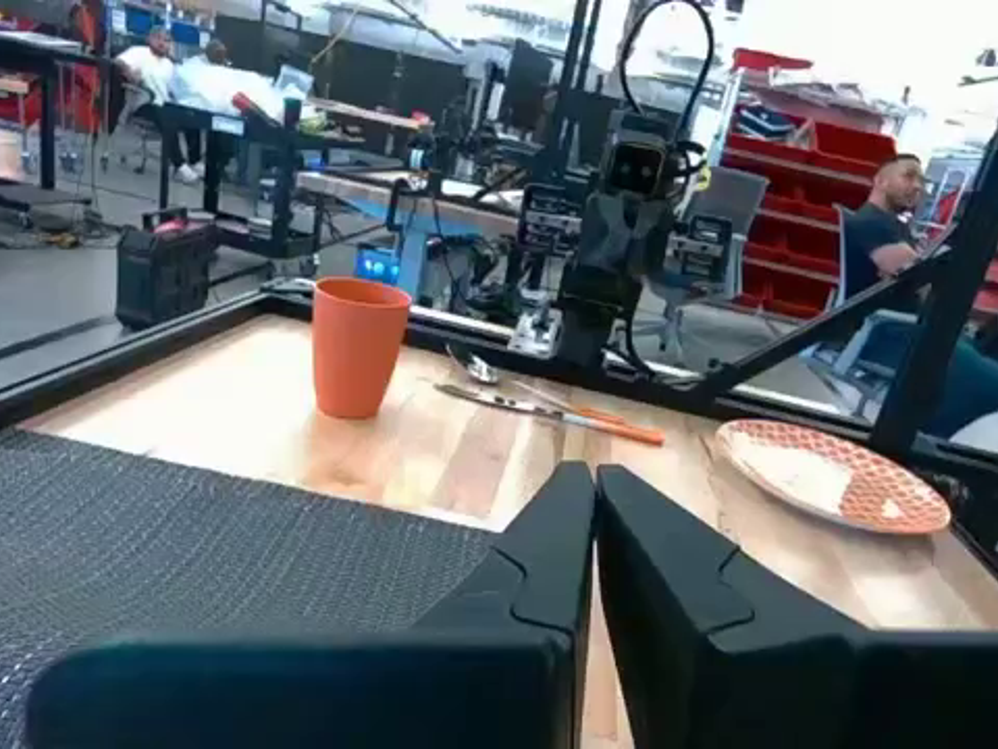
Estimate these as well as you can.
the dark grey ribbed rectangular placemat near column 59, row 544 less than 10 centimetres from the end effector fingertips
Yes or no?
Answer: No
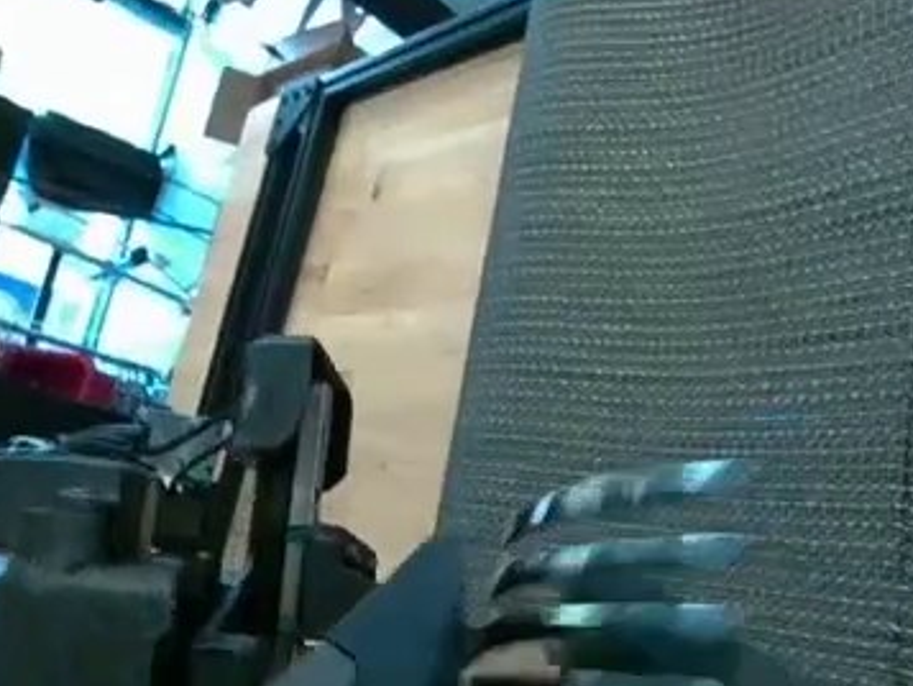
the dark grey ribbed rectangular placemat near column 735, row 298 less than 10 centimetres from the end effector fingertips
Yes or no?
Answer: No
